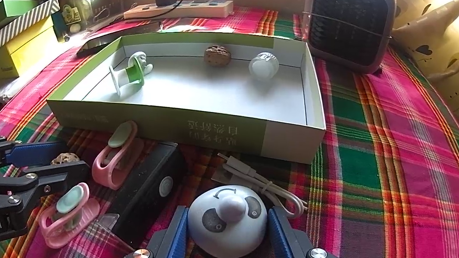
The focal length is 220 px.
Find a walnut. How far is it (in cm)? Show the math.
Position in the image: (217, 55)
Edge pixels: (203, 56), (231, 56)
Span in the image = 231 - 203 = 28 px
True span ~ 2.9 cm
Distance from the camera = focal length * true span / span in the image = 220 * 2.9 / 28 = 22.8 cm
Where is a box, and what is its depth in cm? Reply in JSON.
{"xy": [188, 101], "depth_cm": 19.6}
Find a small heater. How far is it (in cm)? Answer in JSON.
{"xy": [349, 10], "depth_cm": 19.0}
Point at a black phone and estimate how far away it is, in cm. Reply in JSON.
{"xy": [94, 46], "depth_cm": 29.9}
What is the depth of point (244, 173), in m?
0.134
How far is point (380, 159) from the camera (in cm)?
15.5
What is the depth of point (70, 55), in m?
0.317
